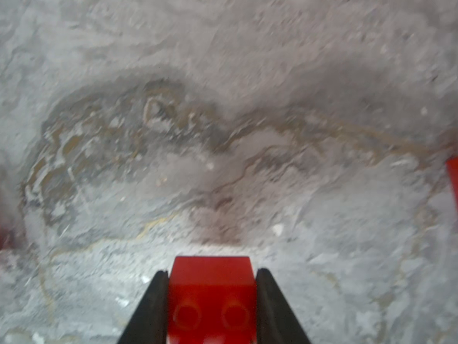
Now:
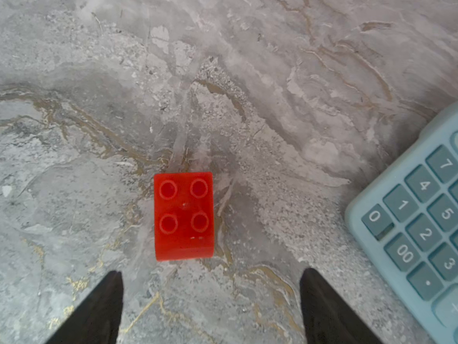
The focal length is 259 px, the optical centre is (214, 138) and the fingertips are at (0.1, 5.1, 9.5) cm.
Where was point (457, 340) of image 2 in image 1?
out of view
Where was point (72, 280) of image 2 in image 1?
[374, 297]
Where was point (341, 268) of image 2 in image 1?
out of view
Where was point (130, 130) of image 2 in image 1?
[397, 121]
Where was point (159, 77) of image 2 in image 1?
[418, 38]
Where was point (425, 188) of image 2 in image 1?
out of view
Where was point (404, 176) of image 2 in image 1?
out of view
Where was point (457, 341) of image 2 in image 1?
out of view
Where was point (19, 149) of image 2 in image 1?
[277, 184]
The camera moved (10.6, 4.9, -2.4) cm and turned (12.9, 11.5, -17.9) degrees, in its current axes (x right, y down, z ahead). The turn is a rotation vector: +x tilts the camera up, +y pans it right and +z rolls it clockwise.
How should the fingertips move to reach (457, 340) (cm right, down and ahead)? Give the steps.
In image 1: out of view, so can't triangulate
Depth by eye ≈ 15.6 cm
Right of the camera ≈ 14.7 cm
Down from the camera ≈ 11.4 cm
Offset = (right, down, depth) - fingertips = (14.7, 11.4, 15.6) - (0.1, 5.1, 9.5) = (14.6, 6.3, 6.1) cm
Would closing now pinch that exact spot? no
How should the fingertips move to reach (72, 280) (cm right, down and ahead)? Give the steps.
In image 1: (374, 297)
Lens distortion: small
Corrected for the turn = (374, 297) rotated by (-12.9, -11.5, 17.9) degrees = (264, 413)
Shift in x = 264 - 72 = 192 px
Pixels from centre = 264 - 214 = 50 px
Depth = (focal length · move right - pixels from centre · move ahead) / shift = (259 · 10.6 - 50 · (-2.4)) / 192 = (2745.4 - (-120)) / 192 = 2865.4 / 192 = 14.9 cm
Right of the camera ≈ -8.2 cm
Down from the camera ≈ 7.6 cm
Offset = (right, down, depth) - fingertips = (-8.2, 7.6, 14.9) - (0.1, 5.1, 9.5) = (-8.3, 2.5, 5.4) cm
Would closing now pinch that exact spot? no
